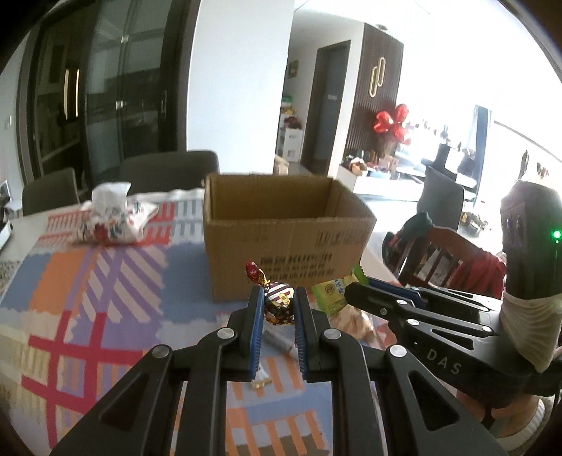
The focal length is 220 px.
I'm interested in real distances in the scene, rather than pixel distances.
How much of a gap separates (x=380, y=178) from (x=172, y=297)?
2474mm

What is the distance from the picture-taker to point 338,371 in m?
0.061

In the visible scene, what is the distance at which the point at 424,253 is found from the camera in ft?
1.939

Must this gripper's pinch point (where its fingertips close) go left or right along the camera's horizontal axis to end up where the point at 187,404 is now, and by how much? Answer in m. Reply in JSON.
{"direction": "left", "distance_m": 0.025}

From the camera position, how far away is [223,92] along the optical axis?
105.6 cm

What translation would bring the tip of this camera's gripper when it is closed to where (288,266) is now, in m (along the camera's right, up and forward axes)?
(0.015, -0.003, 0.161)

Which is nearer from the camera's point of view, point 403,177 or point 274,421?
point 274,421

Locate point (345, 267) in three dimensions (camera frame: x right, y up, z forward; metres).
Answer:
(0.104, -0.045, 0.325)

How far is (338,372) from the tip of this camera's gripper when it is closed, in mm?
73

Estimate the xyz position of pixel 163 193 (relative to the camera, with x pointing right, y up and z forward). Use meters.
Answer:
(-0.353, 0.137, 0.587)

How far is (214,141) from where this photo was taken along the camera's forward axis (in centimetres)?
123.5

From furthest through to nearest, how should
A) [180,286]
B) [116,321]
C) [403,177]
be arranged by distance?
[403,177] → [180,286] → [116,321]

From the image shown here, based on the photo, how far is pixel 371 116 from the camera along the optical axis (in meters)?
2.110

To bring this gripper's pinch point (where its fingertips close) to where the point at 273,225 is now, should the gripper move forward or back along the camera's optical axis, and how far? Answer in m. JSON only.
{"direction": "forward", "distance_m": 0.111}

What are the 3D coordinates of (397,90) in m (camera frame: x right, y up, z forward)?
(1.499, 1.856, 1.926)

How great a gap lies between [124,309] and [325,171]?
3.098m

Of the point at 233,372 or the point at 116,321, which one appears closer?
the point at 233,372

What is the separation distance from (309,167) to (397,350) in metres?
3.636

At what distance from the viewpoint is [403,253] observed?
1.753ft

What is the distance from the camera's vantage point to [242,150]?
1.330 m

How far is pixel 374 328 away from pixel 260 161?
4.377 ft

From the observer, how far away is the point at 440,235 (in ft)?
1.637

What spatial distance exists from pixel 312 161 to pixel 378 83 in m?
1.758

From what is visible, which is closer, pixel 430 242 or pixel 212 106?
pixel 430 242

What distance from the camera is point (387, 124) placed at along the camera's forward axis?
2.054m

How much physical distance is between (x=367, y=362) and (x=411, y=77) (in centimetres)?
326.6

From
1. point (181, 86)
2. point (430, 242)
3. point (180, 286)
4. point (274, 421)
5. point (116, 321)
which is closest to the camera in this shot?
point (274, 421)
